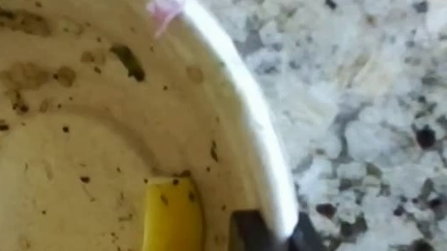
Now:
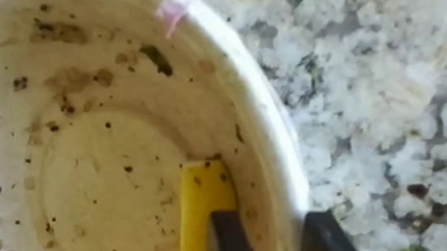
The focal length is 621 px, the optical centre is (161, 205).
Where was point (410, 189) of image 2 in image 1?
[319, 209]
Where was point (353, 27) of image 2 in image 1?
[256, 46]
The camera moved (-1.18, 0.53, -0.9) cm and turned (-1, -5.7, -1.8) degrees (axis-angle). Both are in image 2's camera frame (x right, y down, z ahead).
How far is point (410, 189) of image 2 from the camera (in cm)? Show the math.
In image 1: (319, 209)
Lens distortion: small
Without the rotation = (319, 209) rotated by (1, 5.7, 1.8) degrees = (387, 204)
Parallax in x = 387 − 410 = -23 px
Pixels from centre = 387 − 161 = 226 px
Depth = (focal length × move right − pixels from centre × move ahead) ÷ parallax = (621 × (-1.18) − 226 × (-0.9)) ÷ (-23) = (-732.78 − (-203.4)) ÷ (-23) = -529.38 ÷ (-23) = 23.0 cm
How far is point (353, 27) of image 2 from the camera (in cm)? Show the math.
In image 1: (256, 46)
Lens distortion: small
Without the rotation = (256, 46) rotated by (1, 5.7, 1.8) degrees = (326, 35)
Parallax in x = 326 − 353 = -27 px
Pixels from centre = 326 − 161 = 165 px
Depth = (focal length × move right − pixels from centre × move ahead) ÷ parallax = (621 × (-1.18) − 165 × (-0.9)) ÷ (-27) = (-732.78 − (-148.5)) ÷ (-27) = -584.28 ÷ (-27) = 21.6 cm
